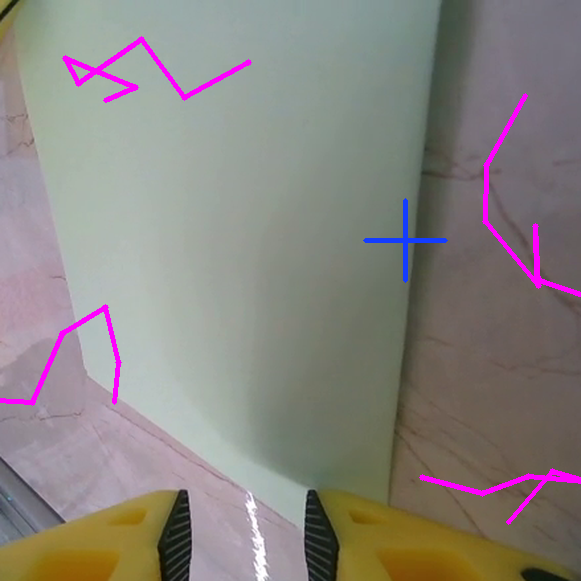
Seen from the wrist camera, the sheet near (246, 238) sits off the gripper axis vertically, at 0.048 m up.
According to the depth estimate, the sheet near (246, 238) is 0.081 m from the camera.
